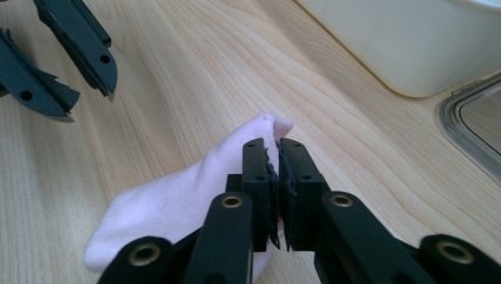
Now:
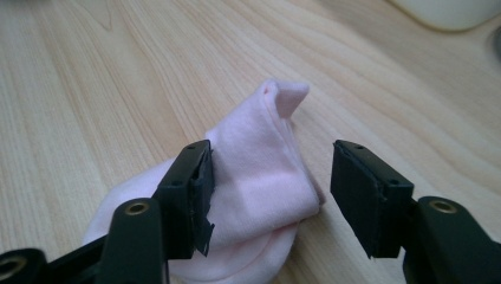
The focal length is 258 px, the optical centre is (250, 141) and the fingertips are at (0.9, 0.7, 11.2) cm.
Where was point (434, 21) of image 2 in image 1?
[397, 87]
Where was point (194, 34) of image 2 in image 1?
[198, 67]
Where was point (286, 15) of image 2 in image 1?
[279, 63]
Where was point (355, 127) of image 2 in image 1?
[327, 165]
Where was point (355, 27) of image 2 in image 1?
[335, 82]
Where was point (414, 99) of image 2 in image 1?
[377, 148]
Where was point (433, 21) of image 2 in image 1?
[396, 87]
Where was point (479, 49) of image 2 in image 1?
[430, 114]
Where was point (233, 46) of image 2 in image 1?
[232, 83]
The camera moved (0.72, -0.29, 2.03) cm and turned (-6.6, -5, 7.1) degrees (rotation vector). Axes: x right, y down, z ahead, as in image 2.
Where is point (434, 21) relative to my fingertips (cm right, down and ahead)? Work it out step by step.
Match in image 1: (397, 87)
Lens distortion: small
Without the rotation = (397, 87) rotated by (6.6, 5, -7.1) degrees = (424, 30)
Parallax in x = 424 - 434 = -10 px
Pixels from centre = 424 - 250 = 174 px
Depth = (focal length * move right - pixels from centre * move ahead) / parallax = (258 * 0.72 - 174 * 2.03) / (-10) = (185.76 - 353.22) / (-10) = -167.46 / (-10) = 16.7 cm
Right of the camera: about 12.1 cm
Down from the camera: about -7.9 cm
From the fingertips = (right, down, depth) - fingertips = (12.1, -7.9, 16.7) - (0.9, 0.7, 11.2) = (11.2, -8.6, 5.5) cm
Between the fingers? no
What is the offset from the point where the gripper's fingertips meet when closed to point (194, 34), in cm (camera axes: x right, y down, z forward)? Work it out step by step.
Match in image 1: (198, 67)
Lens distortion: small
Without the rotation = (198, 67) rotated by (6.6, 5, -7.1) degrees = (209, 41)
Parallax in x = 209 - 194 = 15 px
Pixels from centre = 209 - 250 = -41 px
Depth = (focal length * move right - pixels from centre * move ahead) / parallax = (258 * 0.72 - (-41) * 2.03) / 15 = (185.76 - (-83.23)) / 15 = 268.99 / 15 = 17.9 cm
Right of the camera = (x - centre x) * depth / focal length = (194 - 250) * 17.9 / 258 = -3.9 cm
Down from the camera = (y - centre y) * depth / focal length = (34 - 141) * 17.9 / 258 = -7.4 cm
From the fingertips = (right, down, depth) - fingertips = (-3.9, -7.4, 17.9) - (0.9, 0.7, 11.2) = (-4.8, -8.1, 6.7) cm
Between the fingers? no
